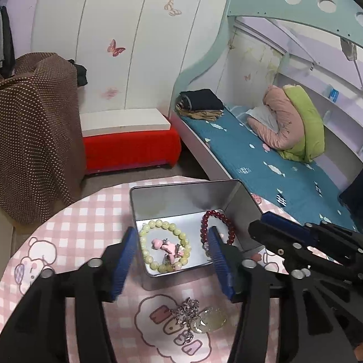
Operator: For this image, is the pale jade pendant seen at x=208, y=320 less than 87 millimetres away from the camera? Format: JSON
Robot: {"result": false}
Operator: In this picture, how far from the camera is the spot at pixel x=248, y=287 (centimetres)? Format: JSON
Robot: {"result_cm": 6.3}
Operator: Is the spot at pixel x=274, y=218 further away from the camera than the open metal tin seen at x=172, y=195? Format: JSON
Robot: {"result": false}
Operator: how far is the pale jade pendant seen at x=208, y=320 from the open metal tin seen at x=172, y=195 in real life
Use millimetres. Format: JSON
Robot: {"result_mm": 152}
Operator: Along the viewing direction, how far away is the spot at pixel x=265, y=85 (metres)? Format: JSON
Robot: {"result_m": 1.562}
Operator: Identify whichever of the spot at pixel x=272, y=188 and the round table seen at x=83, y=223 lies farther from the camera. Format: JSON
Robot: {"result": "spot at pixel x=272, y=188"}
